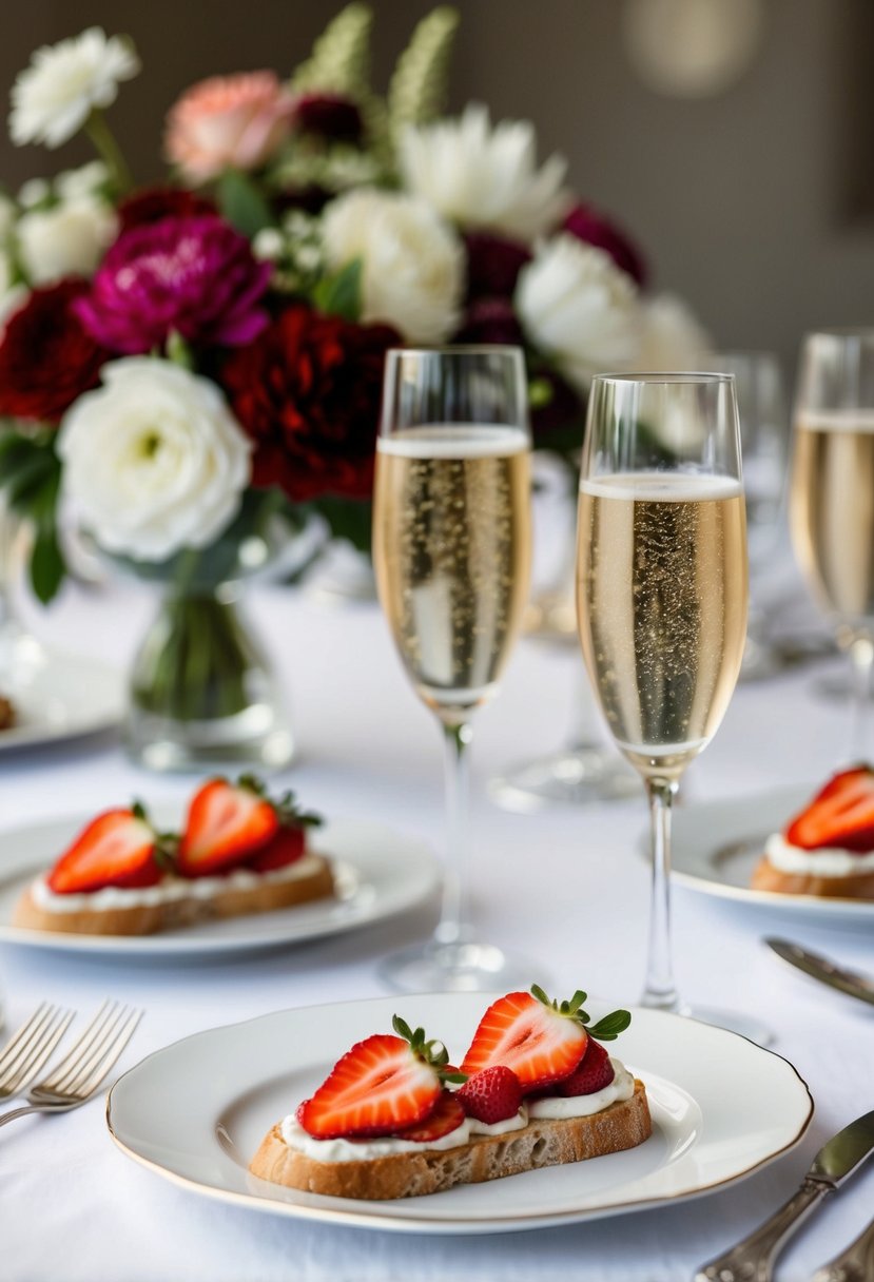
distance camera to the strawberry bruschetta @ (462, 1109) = 76.7 cm.
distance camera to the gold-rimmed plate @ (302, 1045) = 85.1 cm.
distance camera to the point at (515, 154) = 137.0 cm.
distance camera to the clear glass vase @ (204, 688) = 132.1 cm.
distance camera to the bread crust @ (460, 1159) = 76.0 cm.
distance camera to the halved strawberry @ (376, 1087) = 76.2 cm.
